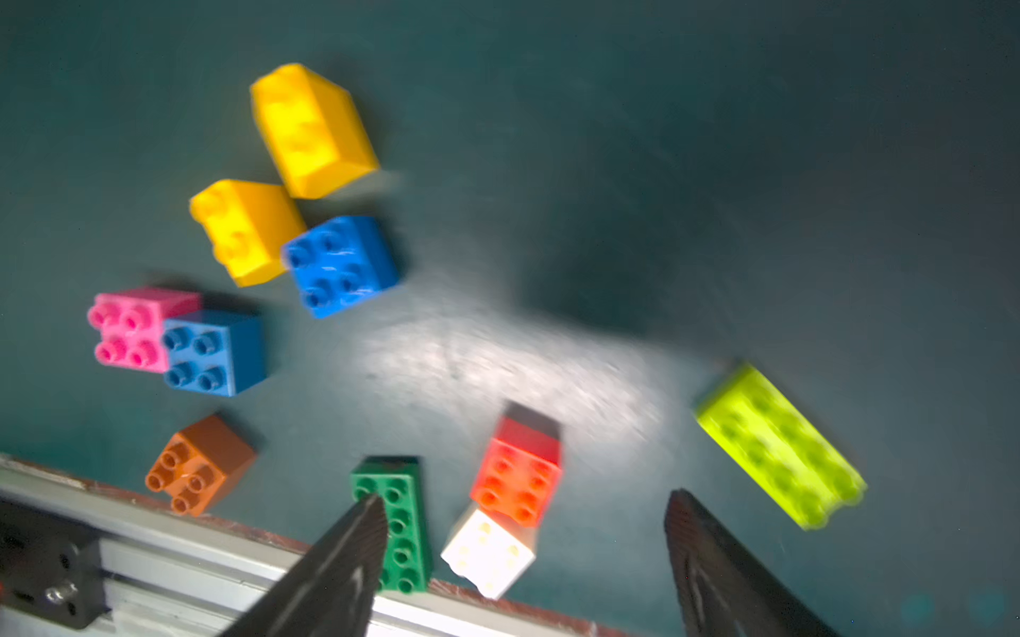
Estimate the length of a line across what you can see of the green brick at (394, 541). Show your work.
Real span ≈ 6.7 cm
Endpoints: (384, 456), (400, 592)
Span in pixels = √((400 - 384)² + (592 - 456)²) = 137 px
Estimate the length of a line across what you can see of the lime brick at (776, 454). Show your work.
Real span ≈ 3.2 cm
Endpoints: (752, 478), (809, 422)
Span in pixels = √((809 - 752)² + (478 - 422)²) = 80 px
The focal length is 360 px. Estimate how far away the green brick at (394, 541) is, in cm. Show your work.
Depth = focal length · real span / span in pixels = 360 · 6.7 / 137 = 17.6 cm
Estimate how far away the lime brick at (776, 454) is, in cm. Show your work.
Depth = focal length · real span / span in pixels = 360 · 3.2 / 80 = 14.4 cm
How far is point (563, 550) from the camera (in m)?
0.183
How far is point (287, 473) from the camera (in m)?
0.196
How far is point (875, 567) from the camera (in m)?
0.164
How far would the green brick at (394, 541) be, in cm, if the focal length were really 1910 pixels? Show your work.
Depth = focal length · real span / span in pixels = 1910 · 6.7 / 137 = 93.4 cm
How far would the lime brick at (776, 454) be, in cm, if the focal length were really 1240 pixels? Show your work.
Depth = focal length · real span / span in pixels = 1240 · 3.2 / 80 = 49.6 cm
